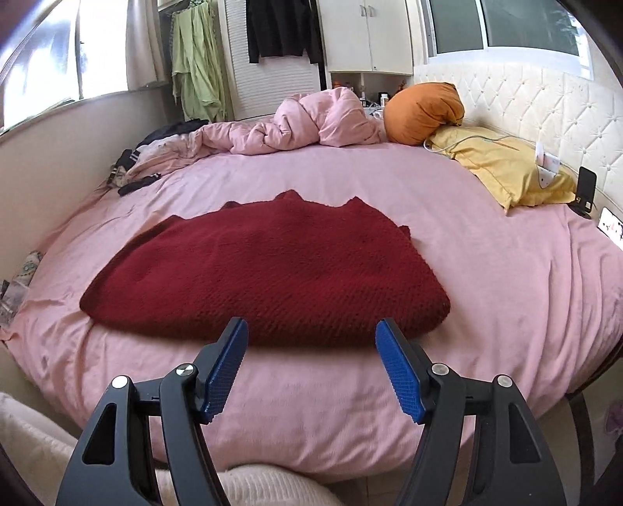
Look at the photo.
what is distance of the point at (160, 364) to the camera
I need it in m. Answer: 0.222 meters
What's the z-distance of the point at (441, 225) from the camera, in m? Answer: 0.384 meters
farther from camera: the point at (425, 385) or the point at (351, 368)? Answer: the point at (351, 368)
